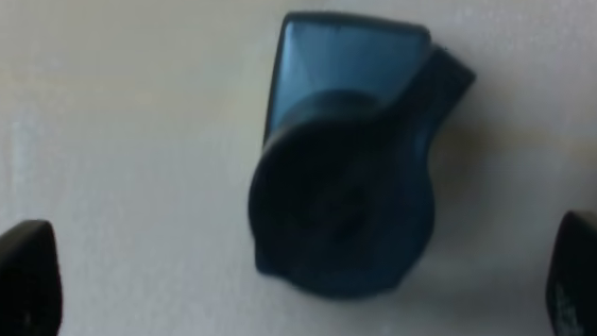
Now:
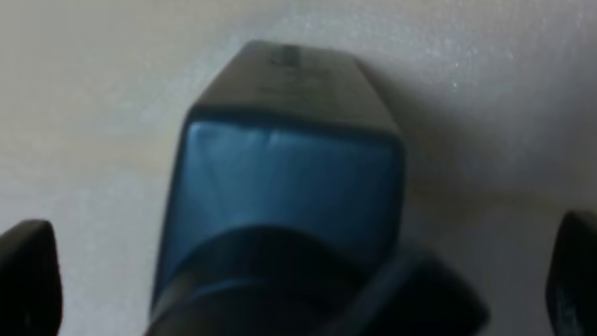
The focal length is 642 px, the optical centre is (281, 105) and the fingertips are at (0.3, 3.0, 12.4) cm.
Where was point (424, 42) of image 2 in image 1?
[448, 11]
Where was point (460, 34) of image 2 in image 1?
[477, 3]
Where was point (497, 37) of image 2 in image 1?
[508, 4]
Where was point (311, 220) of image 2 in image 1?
[369, 84]
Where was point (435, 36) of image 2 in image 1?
[456, 6]
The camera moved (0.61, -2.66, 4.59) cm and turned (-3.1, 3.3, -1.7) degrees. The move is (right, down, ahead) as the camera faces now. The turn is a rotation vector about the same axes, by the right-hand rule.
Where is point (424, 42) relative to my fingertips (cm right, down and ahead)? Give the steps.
Match in image 1: (448, 11)
Lens distortion: small
Without the rotation = (448, 11) rotated by (3.1, -3.3, 1.7) degrees = (414, -19)
Parallax in y = -19 - 42 = -61 px
Pixels from centre = -19 - 105 = -124 px
Depth = (focal length * move down - pixels from centre * move ahead) / parallax = (642 * (-2.66) - (-124) * 4.59) / (-61) = (-1707.72 - (-569.16)) / (-61) = -1138.56 / (-61) = 18.7 cm
Right of the camera = (x - centre x) * depth / focal length = (424 - 281) * 18.7 / 642 = 4.2 cm
Down from the camera = (y - centre y) * depth / focal length = (42 - 105) * 18.7 / 642 = -1.8 cm
From the fingertips = (right, down, depth) - fingertips = (4.2, -1.8, 18.7) - (0.3, 3.0, 12.4) = (3.9, -4.8, 6.3) cm
Would the fingertips close on that exact spot? no
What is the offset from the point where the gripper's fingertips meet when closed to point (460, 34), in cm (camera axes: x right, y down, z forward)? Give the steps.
Match in image 1: (477, 3)
Lens distortion: small
Without the rotation = (477, 3) rotated by (3.1, -3.3, 1.7) degrees = (442, -26)
Parallax in y = -26 - 34 = -60 px
Pixels from centre = -26 - 105 = -131 px
Depth = (focal length * move down - pixels from centre * move ahead) / parallax = (642 * (-2.66) - (-131) * 4.59) / (-60) = (-1707.72 - (-601.29)) / (-60) = -1106.43 / (-60) = 18.4 cm
Right of the camera = (x - centre x) * depth / focal length = (460 - 281) * 18.4 / 642 = 5.1 cm
Down from the camera = (y - centre y) * depth / focal length = (34 - 105) * 18.4 / 642 = -2.0 cm
From the fingertips = (right, down, depth) - fingertips = (5.1, -2.0, 18.4) - (0.3, 3.0, 12.4) = (4.8, -5.0, 6.0) cm
Would the fingertips close on that exact spot? no
